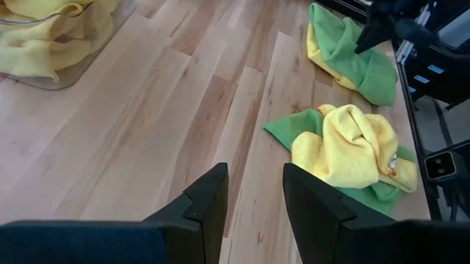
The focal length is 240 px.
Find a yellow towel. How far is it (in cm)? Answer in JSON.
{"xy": [348, 158], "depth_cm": 30.8}
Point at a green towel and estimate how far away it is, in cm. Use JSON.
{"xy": [366, 67], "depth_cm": 48.4}
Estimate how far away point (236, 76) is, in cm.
40.3
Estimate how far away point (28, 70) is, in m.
0.266
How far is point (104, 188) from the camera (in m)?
0.259
